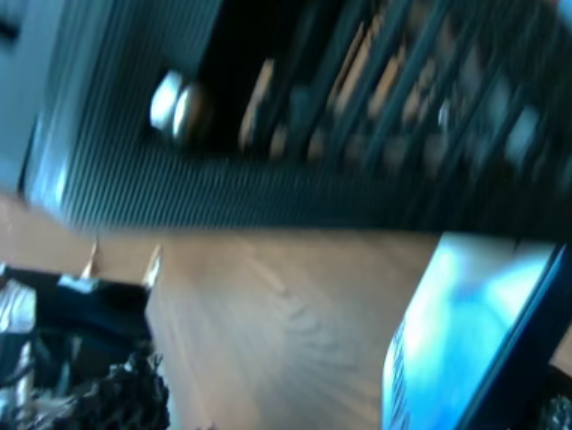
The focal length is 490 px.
The image puts pixel column 270, row 387 at a depth of forty-eight centimetres.
The image puts pixel column 406, row 259 at a depth of thirty-four centimetres.
In this image, the depth of pixel column 554, row 205 is roughly six centimetres.
In camera coordinates, pixel column 388, row 54 has a depth of six centimetres.
Comparing pixel column 430, row 42 and pixel column 484, row 299, the smaller distance from the camera belongs to pixel column 430, row 42.
